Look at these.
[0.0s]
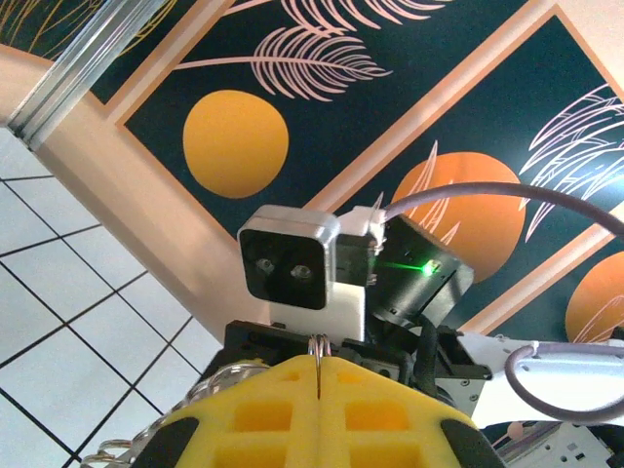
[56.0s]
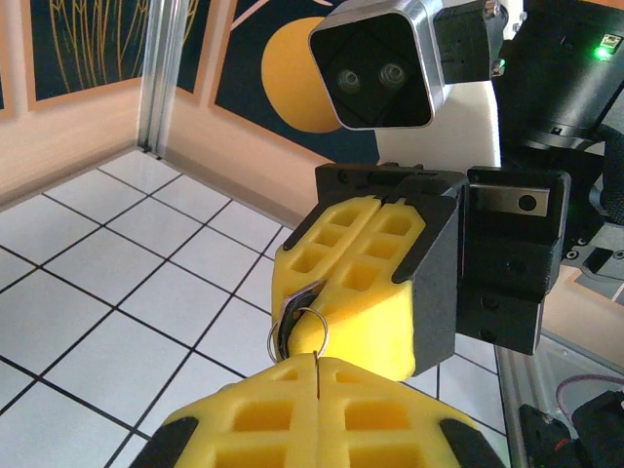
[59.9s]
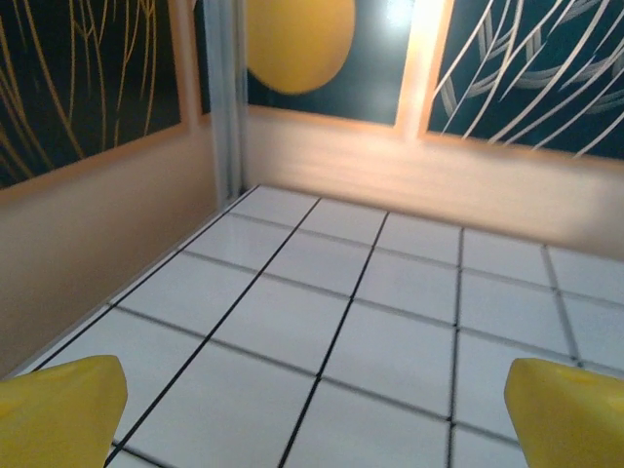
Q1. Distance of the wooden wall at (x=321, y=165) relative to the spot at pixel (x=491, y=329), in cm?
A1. Roughly 32.4 centimetres

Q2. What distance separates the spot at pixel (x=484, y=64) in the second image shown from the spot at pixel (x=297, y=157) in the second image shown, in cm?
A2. Roughly 58.3 centimetres

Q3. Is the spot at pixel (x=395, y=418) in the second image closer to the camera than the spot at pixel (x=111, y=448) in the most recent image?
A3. Yes

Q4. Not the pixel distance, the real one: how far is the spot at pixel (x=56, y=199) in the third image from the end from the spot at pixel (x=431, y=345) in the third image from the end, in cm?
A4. Roughly 55.0 centimetres

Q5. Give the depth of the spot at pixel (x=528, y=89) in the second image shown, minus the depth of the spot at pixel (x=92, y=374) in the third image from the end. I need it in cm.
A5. -22.0 centimetres

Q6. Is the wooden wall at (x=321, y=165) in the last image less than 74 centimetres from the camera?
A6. Yes

